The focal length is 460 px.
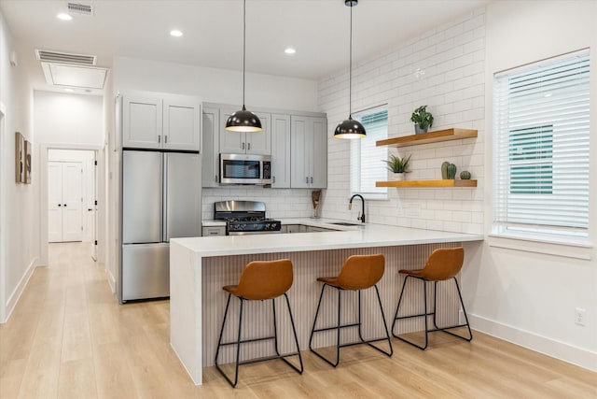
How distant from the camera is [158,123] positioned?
17.3 ft

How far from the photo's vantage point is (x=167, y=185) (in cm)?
529

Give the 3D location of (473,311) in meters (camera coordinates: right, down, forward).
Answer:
(1.61, 1.03, 4.23)

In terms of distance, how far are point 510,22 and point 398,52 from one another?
56.4 inches

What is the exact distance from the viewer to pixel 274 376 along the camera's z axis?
3.16 metres

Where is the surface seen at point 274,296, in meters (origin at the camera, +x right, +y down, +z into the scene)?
(-0.16, 0.65, 3.08)

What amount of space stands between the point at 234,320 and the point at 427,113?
2.68 m

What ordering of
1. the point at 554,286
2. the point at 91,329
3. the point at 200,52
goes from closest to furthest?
the point at 554,286 < the point at 91,329 < the point at 200,52

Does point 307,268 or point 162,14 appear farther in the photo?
point 162,14

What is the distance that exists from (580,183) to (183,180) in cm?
394

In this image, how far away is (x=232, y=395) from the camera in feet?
9.36

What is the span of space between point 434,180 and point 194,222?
2780mm

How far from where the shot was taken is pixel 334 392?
290cm

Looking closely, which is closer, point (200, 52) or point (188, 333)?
point (188, 333)

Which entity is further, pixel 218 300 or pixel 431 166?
pixel 431 166

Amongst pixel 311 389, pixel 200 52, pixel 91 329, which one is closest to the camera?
pixel 311 389

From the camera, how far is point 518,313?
381 centimetres

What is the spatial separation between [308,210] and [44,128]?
4862 millimetres

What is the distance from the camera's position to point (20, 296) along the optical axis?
540 cm

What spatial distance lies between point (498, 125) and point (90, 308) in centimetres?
443

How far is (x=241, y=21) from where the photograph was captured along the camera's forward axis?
4484 millimetres

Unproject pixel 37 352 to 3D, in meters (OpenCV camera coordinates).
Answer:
(-2.02, 1.18, 3.57)

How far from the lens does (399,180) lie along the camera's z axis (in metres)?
4.99
